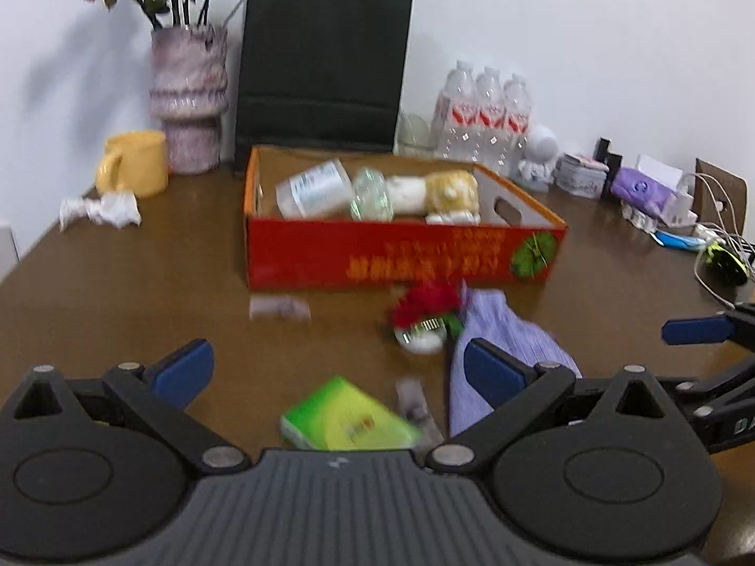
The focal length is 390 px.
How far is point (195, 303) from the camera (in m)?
0.320
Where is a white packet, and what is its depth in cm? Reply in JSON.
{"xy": [313, 193], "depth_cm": 43.0}
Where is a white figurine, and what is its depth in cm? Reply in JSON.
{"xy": [539, 156], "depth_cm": 73.2}
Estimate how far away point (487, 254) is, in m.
0.367
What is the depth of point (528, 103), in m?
0.693
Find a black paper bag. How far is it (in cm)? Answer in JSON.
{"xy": [323, 67], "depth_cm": 55.6}
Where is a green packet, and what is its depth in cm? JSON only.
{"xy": [350, 419], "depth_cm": 20.9}
